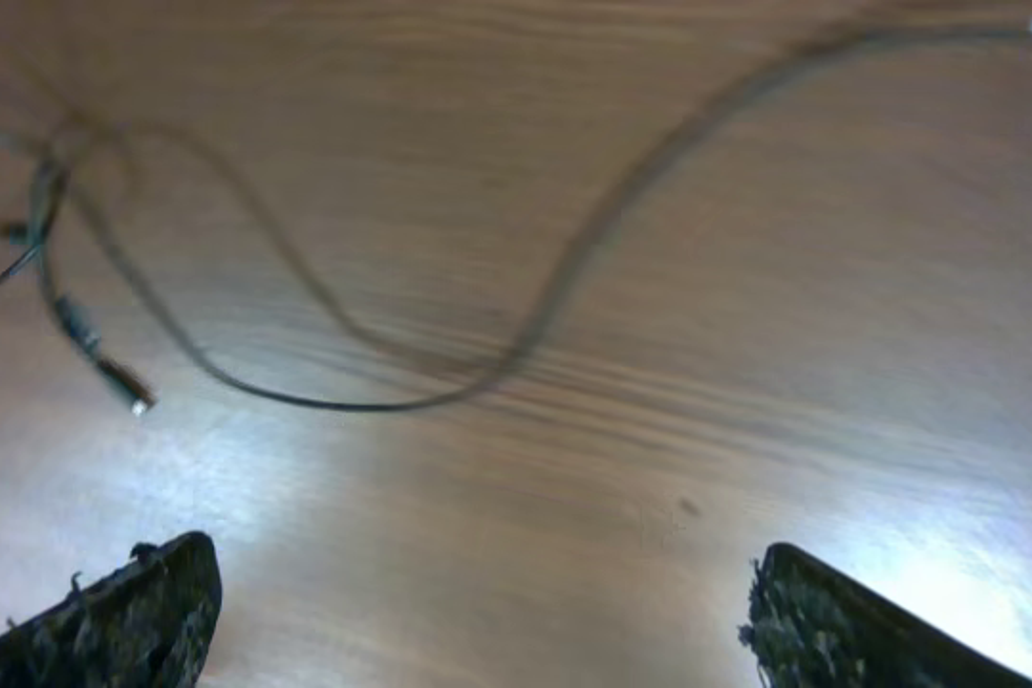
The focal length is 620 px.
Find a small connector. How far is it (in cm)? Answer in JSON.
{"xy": [130, 388], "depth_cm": 37.4}
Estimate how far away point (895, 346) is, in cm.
24.5
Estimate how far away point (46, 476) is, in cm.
41.9
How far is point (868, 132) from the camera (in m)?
0.228
